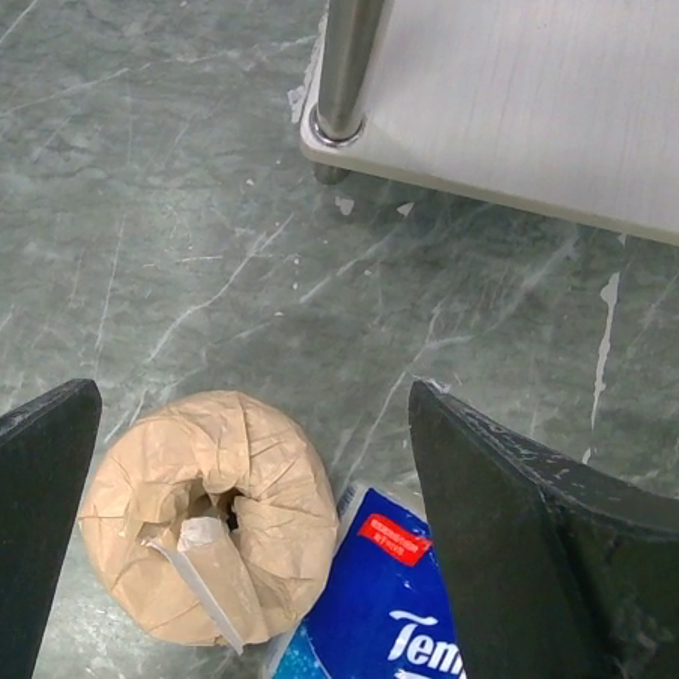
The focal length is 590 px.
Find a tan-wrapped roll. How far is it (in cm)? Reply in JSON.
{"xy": [214, 445], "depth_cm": 24.0}
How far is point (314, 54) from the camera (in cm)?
39.0
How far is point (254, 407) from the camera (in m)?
0.251
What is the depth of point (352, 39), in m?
0.235
